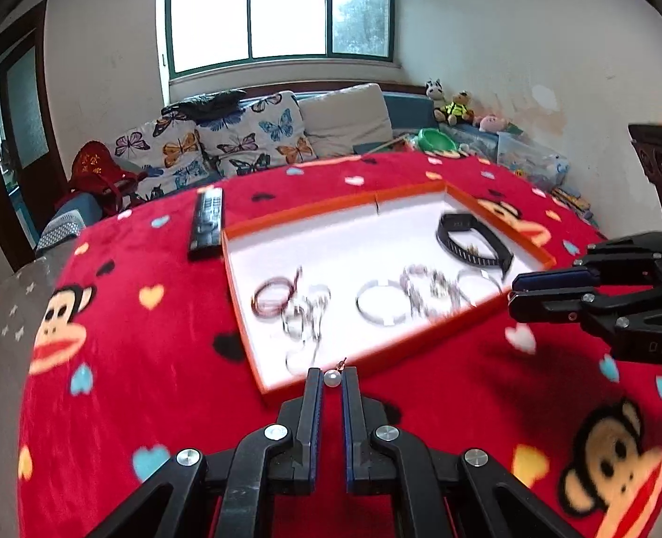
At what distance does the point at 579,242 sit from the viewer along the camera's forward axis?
331 millimetres

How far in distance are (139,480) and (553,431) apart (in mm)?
286

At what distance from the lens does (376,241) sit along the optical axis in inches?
12.10

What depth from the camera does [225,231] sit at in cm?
28.7

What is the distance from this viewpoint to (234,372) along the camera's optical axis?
19.1 centimetres

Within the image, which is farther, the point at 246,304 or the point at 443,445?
the point at 246,304

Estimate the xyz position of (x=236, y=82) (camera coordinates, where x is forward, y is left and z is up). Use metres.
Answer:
(1.873, 0.747, 1.509)

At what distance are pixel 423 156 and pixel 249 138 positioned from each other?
118.7 centimetres

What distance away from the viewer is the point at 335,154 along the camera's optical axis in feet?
5.370

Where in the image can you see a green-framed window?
(278, 15)

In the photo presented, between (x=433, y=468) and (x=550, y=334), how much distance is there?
22.6cm

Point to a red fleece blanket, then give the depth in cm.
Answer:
(145,349), 20.0 cm

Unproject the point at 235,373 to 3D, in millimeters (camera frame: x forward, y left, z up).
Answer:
(190, 69, -74)

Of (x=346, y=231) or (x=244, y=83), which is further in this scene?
(x=244, y=83)

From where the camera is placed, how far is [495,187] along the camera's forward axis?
1.524ft

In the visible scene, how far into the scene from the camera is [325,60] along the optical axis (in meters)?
2.070

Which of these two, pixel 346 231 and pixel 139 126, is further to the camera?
pixel 139 126

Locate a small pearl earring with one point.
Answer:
(333,378)

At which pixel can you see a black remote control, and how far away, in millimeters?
(207, 222), 325 millimeters

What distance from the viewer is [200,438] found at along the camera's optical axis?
14.8 cm

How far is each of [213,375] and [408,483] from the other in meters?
0.171
